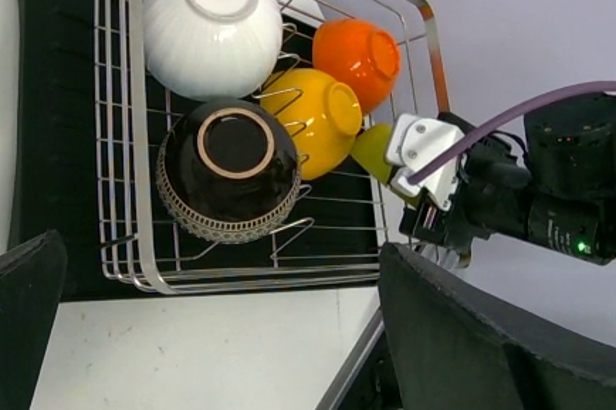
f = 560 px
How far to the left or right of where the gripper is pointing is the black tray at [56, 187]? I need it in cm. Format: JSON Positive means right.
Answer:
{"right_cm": -12.9}
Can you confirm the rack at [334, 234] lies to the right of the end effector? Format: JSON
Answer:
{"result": true}
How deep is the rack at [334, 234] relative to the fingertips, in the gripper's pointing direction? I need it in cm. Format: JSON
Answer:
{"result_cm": 25.3}
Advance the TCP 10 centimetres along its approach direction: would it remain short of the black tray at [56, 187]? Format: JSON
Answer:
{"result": true}
